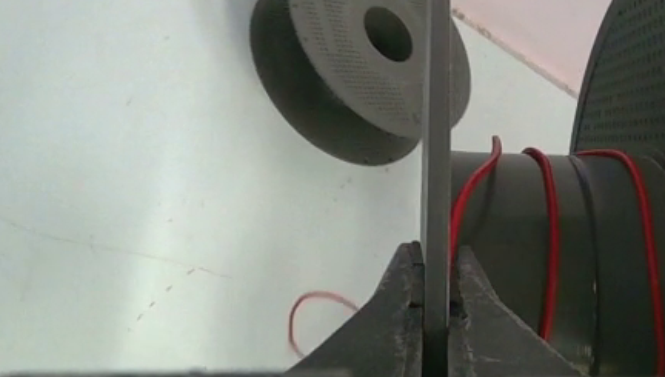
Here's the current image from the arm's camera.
Prompt: Please tell me the depth of the spot at pixel (111, 70) as seen from the camera.
A) 49 centimetres
B) 26 centimetres
C) 93 centimetres
Response: A

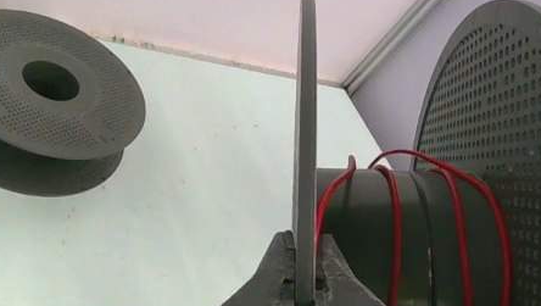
Prompt: Please tell me the depth of the spot at pixel (422, 95) as seen from the camera.
A) 48 centimetres
B) 211 centimetres
C) 23 centimetres
D) 101 centimetres
Response: D

